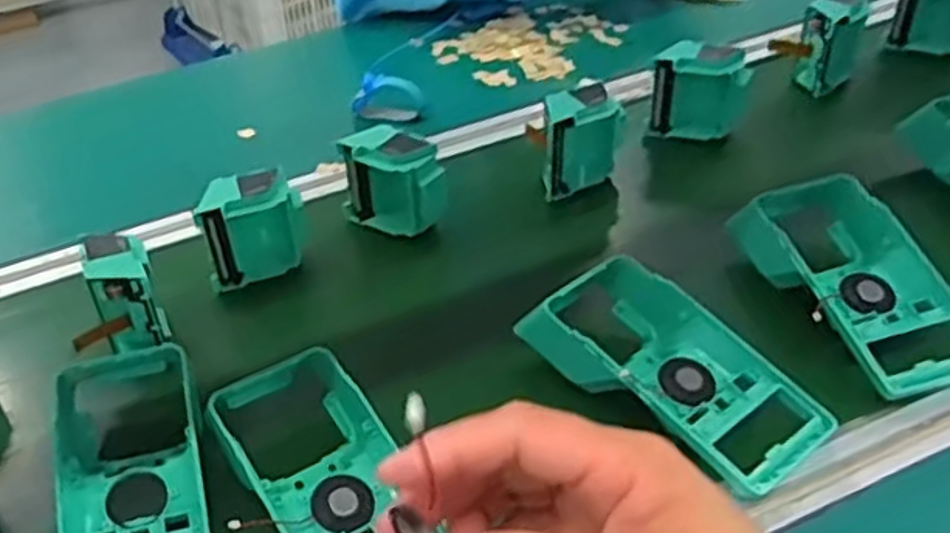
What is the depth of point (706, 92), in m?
0.758
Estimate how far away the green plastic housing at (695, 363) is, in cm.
54.6
